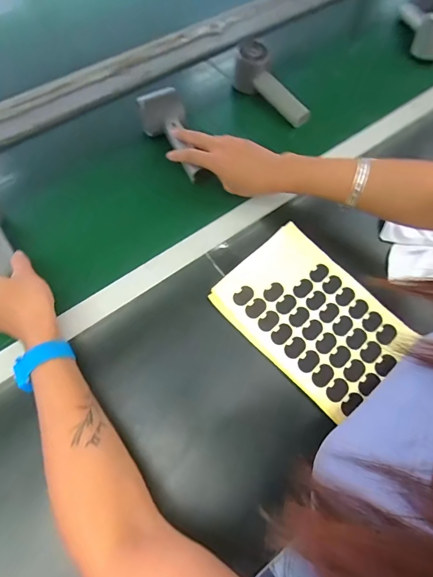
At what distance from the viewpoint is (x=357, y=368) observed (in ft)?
1.39

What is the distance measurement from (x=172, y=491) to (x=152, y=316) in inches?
7.81

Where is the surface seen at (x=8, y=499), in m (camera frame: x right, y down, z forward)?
(-0.211, 0.214, 0.363)

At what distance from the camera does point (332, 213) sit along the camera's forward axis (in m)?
0.48

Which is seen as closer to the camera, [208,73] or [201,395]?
[201,395]

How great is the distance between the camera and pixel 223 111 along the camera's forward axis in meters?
0.64

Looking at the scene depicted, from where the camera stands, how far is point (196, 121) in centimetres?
67.5

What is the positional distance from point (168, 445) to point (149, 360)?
0.330ft

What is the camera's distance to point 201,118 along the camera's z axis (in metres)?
0.67

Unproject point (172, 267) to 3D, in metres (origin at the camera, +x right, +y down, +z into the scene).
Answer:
(-0.057, -0.027, 0.465)

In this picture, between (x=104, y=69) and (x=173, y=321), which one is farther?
(x=104, y=69)

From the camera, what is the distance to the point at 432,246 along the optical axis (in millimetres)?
492

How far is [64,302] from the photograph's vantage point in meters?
0.72

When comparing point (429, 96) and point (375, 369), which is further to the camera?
point (429, 96)

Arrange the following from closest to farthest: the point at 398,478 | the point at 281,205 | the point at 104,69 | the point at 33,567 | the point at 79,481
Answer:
the point at 398,478 → the point at 79,481 → the point at 33,567 → the point at 281,205 → the point at 104,69

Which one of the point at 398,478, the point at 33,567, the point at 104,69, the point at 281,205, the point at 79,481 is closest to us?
the point at 398,478

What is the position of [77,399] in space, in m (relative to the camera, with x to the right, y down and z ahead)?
(-0.123, 0.098, 0.318)

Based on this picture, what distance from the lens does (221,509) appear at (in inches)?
15.69

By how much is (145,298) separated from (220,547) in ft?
0.92

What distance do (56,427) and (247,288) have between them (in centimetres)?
25.6

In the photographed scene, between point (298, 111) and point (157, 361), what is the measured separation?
438 millimetres

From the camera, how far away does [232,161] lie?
445mm

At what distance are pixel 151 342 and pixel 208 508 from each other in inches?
7.71
